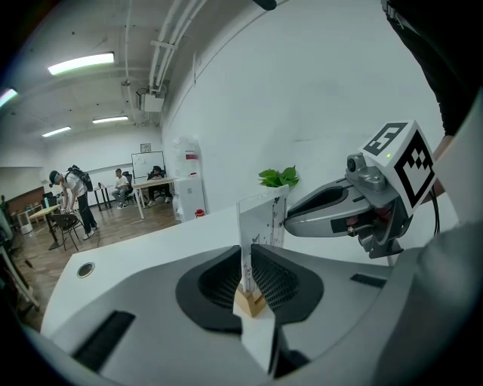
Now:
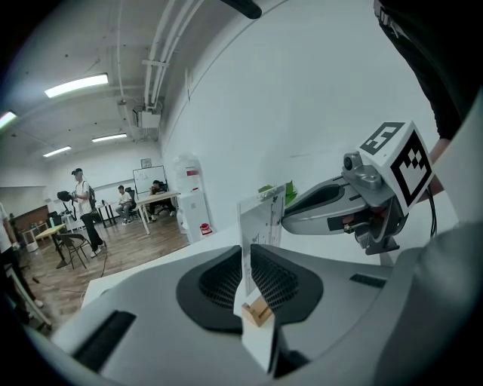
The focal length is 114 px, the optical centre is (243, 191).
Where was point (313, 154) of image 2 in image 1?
[319, 139]
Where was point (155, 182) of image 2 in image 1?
[153, 168]
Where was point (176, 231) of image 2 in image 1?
[171, 218]
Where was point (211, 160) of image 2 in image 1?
[212, 144]
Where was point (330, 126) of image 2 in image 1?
[337, 112]
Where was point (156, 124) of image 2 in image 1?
[159, 108]
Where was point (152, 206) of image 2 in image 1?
[149, 192]
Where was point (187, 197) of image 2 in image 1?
[184, 181]
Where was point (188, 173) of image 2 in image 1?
[187, 157]
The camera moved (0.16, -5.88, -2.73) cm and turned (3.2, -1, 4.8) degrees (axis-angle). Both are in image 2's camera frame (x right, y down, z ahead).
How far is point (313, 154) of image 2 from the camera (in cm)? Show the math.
Match in image 1: (319, 139)
Lens distortion: too large to triangulate
Depth ~ 43.1 cm
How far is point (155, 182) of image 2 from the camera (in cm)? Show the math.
Match in image 1: (153, 168)
Lens distortion: too large to triangulate
Depth ~ 318.0 cm
